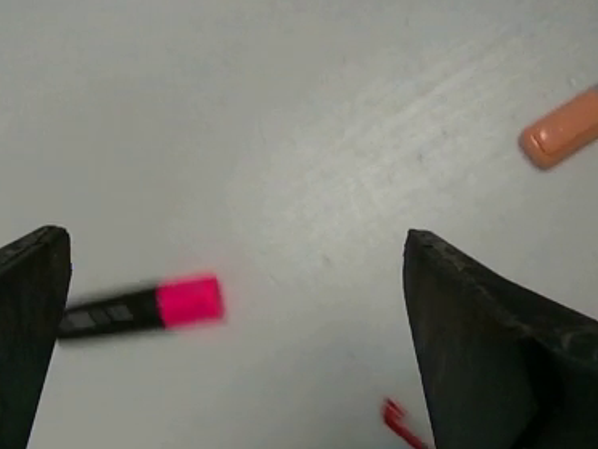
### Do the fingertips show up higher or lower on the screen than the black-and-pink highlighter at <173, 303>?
higher

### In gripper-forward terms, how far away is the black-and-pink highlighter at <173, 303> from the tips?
8.8 cm

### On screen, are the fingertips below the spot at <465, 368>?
no

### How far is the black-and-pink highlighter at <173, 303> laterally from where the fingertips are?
left by 4.2 cm

